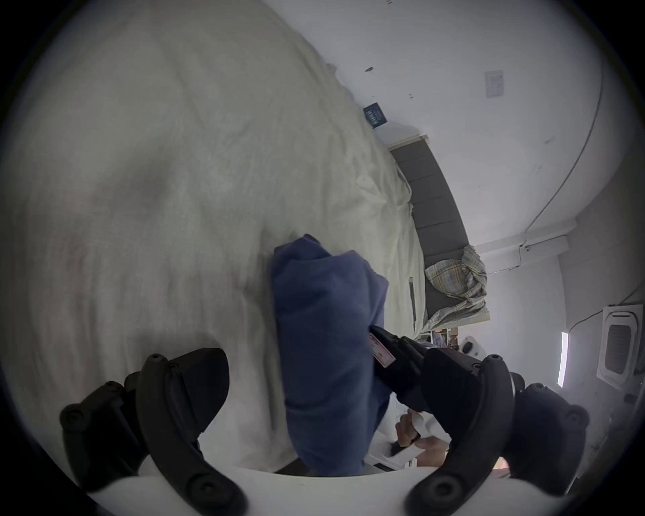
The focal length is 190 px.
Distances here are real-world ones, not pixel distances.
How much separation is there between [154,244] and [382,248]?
0.38 metres

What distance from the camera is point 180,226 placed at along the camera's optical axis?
8.3 cm

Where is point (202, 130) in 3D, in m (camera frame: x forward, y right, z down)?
(0.093, -0.081, -0.087)

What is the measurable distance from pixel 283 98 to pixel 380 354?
324 millimetres

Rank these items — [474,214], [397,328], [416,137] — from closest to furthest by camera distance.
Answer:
1. [397,328]
2. [416,137]
3. [474,214]

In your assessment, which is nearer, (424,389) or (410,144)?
(424,389)

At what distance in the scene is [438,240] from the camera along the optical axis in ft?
2.80

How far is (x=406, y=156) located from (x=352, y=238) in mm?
1122

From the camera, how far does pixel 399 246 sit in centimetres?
54.8

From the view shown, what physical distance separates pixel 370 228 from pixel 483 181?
6.997 ft

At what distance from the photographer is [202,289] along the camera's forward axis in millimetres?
90

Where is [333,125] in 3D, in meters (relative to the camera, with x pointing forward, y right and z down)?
(0.306, 0.021, -0.252)

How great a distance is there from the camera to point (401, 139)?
3.673ft

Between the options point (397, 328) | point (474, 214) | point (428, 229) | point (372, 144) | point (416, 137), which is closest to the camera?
point (397, 328)

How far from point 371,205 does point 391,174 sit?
55.3 centimetres

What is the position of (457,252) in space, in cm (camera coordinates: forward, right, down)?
(78.3, 65.5, -3.2)

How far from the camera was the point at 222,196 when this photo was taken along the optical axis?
0.353 feet

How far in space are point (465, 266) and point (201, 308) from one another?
96.8cm

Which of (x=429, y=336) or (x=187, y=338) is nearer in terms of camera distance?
(x=187, y=338)

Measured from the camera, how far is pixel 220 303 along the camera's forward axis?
0.320 feet

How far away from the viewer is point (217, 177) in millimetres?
105

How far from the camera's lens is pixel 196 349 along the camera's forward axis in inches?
3.12

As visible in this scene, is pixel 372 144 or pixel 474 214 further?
pixel 474 214
